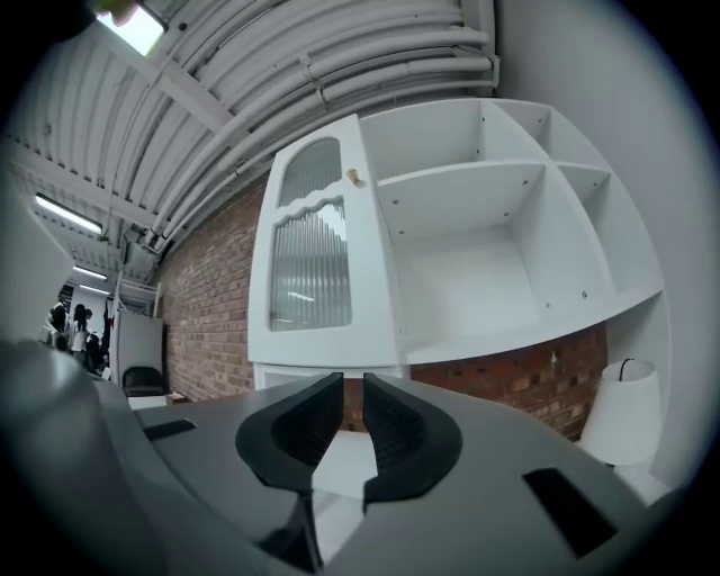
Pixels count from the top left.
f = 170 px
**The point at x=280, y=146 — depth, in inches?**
36.1

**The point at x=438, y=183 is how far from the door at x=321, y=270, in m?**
0.288

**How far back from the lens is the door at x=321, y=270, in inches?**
11.5

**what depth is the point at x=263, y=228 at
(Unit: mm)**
368

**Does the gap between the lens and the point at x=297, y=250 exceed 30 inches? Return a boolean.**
false

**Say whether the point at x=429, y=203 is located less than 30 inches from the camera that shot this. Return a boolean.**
true

